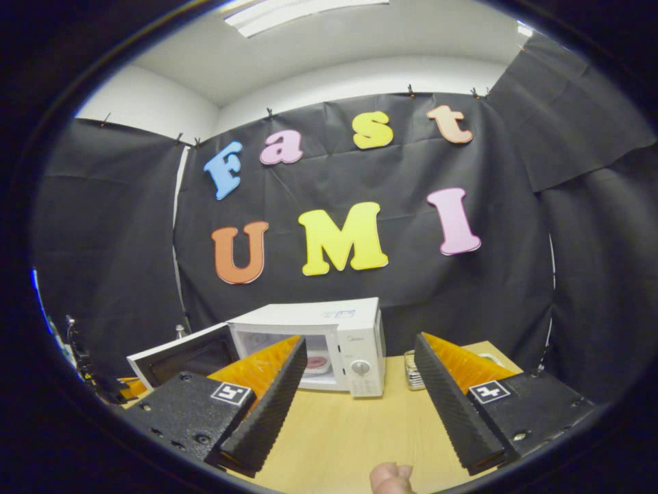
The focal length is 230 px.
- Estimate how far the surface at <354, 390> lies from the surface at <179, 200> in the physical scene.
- around 125.2 cm
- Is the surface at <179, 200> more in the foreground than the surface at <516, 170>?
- no
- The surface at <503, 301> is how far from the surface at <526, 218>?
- around 40.5 cm
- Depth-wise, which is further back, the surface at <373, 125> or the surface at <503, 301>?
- the surface at <373, 125>
